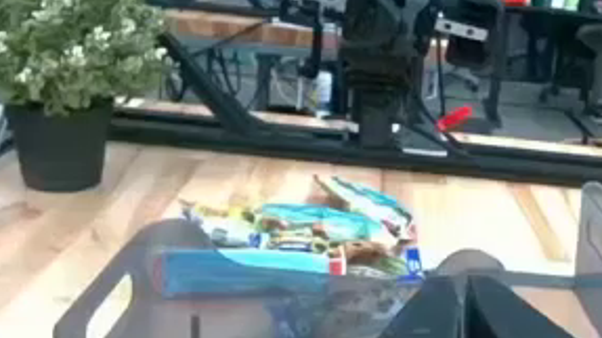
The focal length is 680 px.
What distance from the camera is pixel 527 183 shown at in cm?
73.4

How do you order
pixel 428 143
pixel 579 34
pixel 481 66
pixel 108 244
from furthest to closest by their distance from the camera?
pixel 579 34 → pixel 428 143 → pixel 481 66 → pixel 108 244

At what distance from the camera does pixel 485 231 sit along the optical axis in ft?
1.982

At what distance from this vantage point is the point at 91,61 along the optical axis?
0.546 m

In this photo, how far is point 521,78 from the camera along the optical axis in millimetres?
4869

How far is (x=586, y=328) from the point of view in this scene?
449 millimetres

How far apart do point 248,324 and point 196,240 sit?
0.063 m

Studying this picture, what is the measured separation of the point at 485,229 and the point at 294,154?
24.4 centimetres

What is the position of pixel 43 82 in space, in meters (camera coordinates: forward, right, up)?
(0.542, -0.187, 0.063)

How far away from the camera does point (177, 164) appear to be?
722mm

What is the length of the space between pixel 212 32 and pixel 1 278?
1.319 m

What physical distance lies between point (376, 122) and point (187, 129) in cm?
20.8

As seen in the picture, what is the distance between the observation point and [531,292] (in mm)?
497

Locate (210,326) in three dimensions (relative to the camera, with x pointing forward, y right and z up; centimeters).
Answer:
(41.6, -5.2, -9.3)

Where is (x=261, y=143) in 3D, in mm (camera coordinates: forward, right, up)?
(765, -40, 27)

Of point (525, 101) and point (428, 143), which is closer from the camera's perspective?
point (428, 143)

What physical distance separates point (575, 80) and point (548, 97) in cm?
29.0

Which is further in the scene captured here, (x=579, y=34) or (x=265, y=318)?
(x=579, y=34)

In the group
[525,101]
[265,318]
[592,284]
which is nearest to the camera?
[265,318]

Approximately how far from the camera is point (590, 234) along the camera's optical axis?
0.482 metres

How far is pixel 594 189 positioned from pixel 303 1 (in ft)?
0.934

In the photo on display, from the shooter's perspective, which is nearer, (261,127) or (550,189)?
(550,189)

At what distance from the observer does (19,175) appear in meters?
0.669
